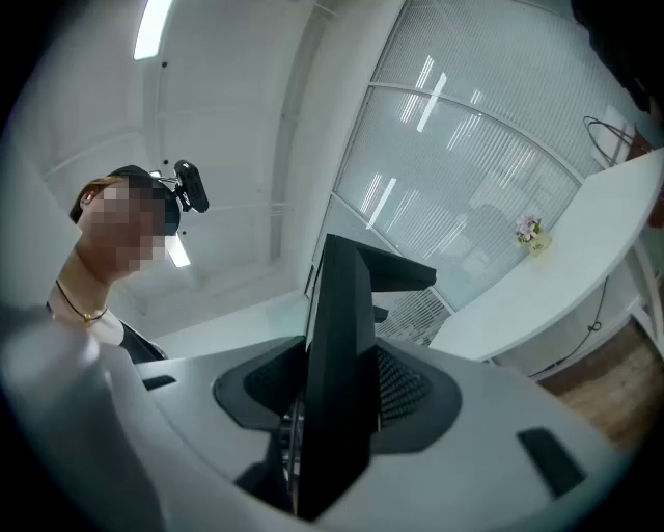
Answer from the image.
which nearer point (404, 379) vs point (203, 312):
Point (404, 379).
point (283, 249) depth from viewpoint:
10.0 feet.
larger camera distance point (453, 250) or point (381, 267):
Point (453, 250).
